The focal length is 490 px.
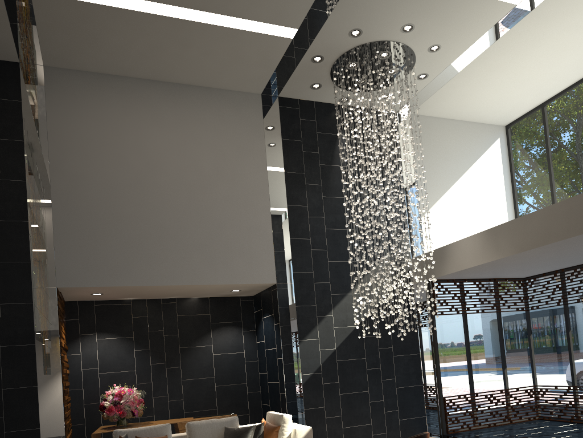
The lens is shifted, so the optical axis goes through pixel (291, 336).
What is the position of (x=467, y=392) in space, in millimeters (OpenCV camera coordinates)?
(3276, 1020, 9126)

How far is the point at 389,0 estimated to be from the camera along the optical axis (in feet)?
20.3

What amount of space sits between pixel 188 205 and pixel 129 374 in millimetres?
2957

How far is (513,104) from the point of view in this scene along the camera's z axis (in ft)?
29.9

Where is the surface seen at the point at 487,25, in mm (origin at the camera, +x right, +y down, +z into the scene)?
(2726, -4318, 6824)

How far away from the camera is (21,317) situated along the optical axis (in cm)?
654

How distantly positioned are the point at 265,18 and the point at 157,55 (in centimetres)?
164

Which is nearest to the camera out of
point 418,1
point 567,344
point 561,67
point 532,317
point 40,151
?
point 418,1

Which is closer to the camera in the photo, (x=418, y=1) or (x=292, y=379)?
(x=418, y=1)

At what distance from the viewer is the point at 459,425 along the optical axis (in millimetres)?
8862

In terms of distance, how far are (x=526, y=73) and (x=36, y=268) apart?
8.23m

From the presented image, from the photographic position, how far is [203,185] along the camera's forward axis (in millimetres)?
7592

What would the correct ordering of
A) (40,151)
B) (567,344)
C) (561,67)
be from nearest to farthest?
(40,151) < (561,67) < (567,344)

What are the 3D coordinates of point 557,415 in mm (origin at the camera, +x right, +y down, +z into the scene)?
(4974, 1464, 9194)

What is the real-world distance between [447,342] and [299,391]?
10.1 feet

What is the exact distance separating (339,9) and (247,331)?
5.11 metres

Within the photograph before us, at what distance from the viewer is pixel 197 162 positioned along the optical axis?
759 centimetres

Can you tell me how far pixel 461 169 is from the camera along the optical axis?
9487 mm

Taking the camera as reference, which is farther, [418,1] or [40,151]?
[40,151]

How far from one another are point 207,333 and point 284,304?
5.47 feet

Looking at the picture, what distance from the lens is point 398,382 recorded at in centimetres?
860

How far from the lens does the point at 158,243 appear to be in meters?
7.27

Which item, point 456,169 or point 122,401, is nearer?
point 122,401
